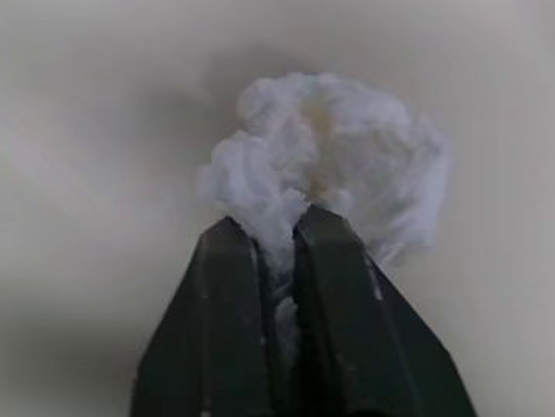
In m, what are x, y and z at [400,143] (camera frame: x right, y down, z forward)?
(0.019, -0.010, 0.098)

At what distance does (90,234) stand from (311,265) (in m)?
0.049

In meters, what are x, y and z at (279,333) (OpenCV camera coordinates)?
(0.000, 0.015, 0.073)

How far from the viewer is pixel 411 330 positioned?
0.067m

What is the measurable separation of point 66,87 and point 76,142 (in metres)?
0.012

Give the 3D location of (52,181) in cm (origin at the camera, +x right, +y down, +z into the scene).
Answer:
(-4.0, -0.5, 10.7)

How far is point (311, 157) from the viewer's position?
95mm

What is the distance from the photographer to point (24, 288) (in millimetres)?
99

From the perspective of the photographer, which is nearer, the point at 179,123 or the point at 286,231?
the point at 286,231

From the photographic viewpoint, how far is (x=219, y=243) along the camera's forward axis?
7.6 centimetres

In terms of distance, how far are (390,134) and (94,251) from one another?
0.173ft

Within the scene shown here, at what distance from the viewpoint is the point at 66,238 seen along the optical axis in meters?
0.104

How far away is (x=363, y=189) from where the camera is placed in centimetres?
9.5

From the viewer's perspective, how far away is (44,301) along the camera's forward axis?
0.325ft

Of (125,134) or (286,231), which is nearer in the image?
(286,231)

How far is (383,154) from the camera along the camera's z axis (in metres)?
0.097

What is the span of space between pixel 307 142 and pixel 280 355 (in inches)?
1.44

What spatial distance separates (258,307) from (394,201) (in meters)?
0.036

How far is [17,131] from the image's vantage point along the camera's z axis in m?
0.108

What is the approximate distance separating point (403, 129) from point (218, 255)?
0.134 ft
